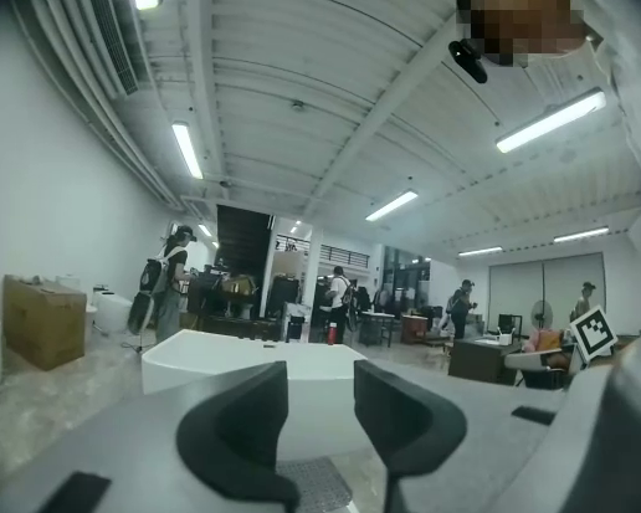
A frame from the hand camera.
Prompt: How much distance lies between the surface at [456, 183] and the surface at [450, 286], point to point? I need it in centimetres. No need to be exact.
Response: 376 cm

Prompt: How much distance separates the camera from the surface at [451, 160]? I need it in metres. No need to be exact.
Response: 2.02 m

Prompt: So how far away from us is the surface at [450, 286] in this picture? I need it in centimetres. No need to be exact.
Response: 495 cm

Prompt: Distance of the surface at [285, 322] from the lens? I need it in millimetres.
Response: 3215 mm

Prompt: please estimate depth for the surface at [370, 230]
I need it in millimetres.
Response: 4585 mm

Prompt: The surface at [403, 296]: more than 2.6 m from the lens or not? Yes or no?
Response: yes

